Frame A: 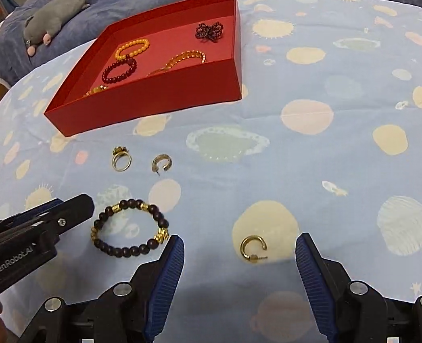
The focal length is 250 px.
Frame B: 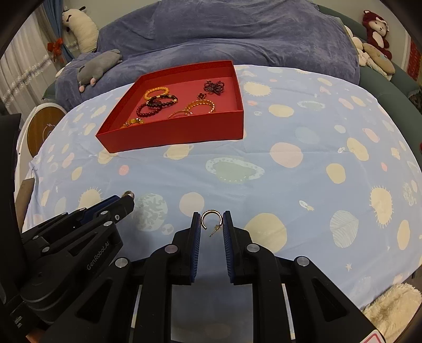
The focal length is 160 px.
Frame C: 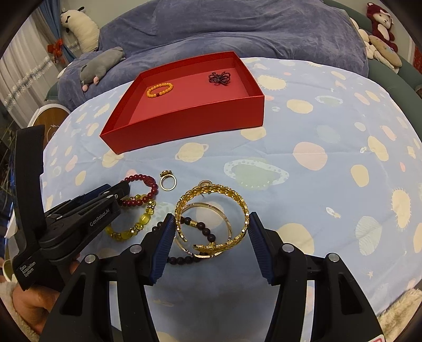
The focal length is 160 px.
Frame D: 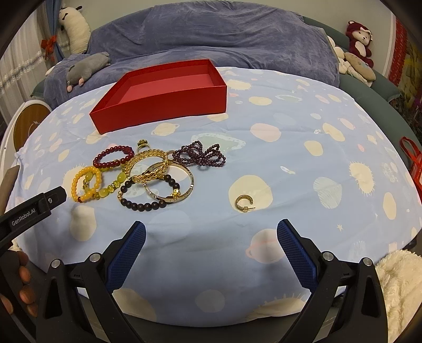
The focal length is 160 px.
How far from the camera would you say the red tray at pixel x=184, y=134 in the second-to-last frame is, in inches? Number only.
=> 8.6
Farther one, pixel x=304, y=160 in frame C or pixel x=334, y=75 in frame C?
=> pixel x=334, y=75 in frame C
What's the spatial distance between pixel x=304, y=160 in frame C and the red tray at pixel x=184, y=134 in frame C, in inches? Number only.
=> 6.3
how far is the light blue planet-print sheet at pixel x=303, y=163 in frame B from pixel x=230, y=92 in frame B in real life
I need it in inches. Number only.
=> 8.4
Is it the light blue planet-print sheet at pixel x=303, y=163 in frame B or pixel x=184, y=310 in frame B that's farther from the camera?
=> light blue planet-print sheet at pixel x=303, y=163 in frame B
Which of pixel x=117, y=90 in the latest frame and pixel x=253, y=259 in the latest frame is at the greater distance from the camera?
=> pixel x=117, y=90 in the latest frame
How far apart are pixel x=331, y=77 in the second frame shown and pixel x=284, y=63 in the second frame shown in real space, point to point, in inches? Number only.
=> 16.8
